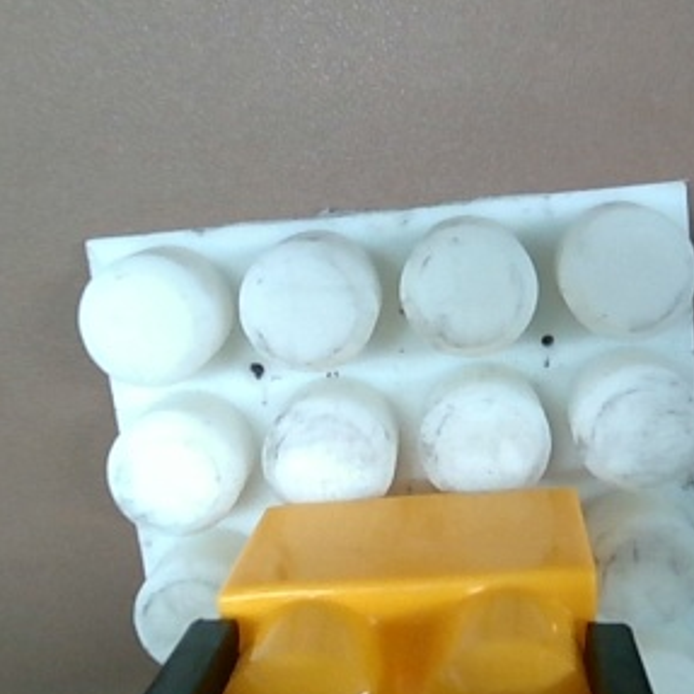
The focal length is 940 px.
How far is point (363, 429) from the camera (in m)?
0.194
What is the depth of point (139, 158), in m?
0.201
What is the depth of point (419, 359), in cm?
20.1
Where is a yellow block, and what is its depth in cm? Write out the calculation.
Pixel: (417, 617)
Opposite edges: (241, 658), (582, 641)
Span in pixels = √((582 - 241)² + (658 - 641)²) = 341 px
Actual span ≈ 5.2 cm
Distance = focal length · actual span / span in pixels = 940 · 5.2 / 341 = 14.3 cm
